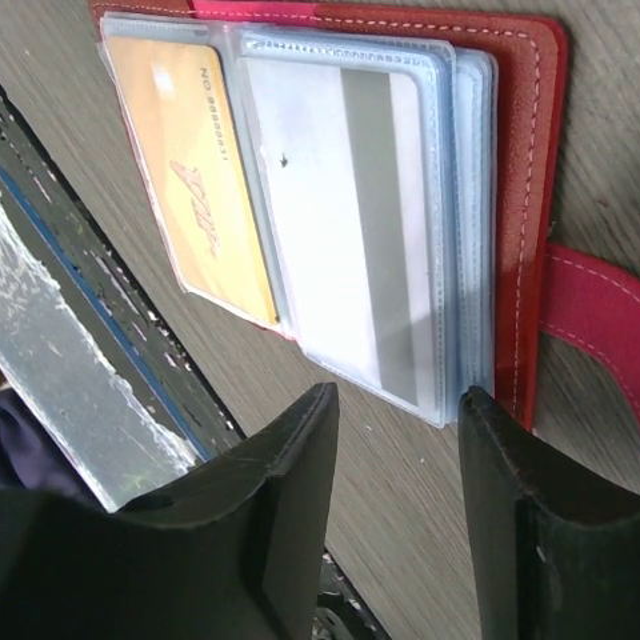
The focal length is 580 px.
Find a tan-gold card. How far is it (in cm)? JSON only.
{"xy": [167, 72], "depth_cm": 15.7}
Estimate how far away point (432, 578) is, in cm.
23.3
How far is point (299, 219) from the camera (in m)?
0.148
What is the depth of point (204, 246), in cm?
19.3
